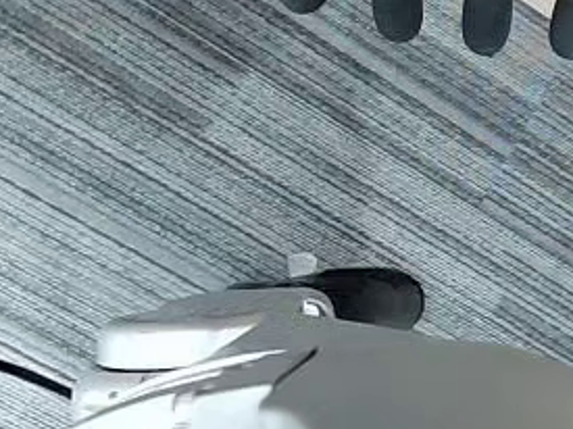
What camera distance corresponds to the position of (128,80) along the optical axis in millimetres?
598

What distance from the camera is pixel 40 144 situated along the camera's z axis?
1.968 feet

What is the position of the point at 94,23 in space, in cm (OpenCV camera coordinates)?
(-15.5, -16.1, 60.1)

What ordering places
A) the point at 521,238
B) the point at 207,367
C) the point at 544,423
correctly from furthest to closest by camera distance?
the point at 521,238 > the point at 207,367 > the point at 544,423

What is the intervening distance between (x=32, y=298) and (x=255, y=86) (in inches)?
9.85

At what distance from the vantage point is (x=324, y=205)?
1.922ft

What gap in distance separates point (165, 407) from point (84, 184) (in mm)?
492

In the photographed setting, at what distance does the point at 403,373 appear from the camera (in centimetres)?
10.4

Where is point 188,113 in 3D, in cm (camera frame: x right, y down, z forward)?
(-8.0, -8.7, 59.5)

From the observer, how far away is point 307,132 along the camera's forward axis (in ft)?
1.93

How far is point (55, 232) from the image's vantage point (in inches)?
23.53

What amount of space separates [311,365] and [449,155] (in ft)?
1.60

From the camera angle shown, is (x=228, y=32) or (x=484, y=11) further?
(x=228, y=32)

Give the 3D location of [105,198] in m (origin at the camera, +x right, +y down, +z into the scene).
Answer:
(-0.145, -0.014, 0.596)

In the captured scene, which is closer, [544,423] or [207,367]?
[544,423]

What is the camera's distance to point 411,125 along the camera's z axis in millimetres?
584

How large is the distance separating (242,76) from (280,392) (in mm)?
504

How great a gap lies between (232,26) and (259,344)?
1.561ft

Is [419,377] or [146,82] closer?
[419,377]

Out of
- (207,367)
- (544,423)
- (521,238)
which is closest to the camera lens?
(544,423)

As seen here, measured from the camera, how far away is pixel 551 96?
1.896 feet

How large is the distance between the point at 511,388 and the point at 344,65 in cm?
52.2

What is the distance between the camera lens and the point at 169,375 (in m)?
0.15
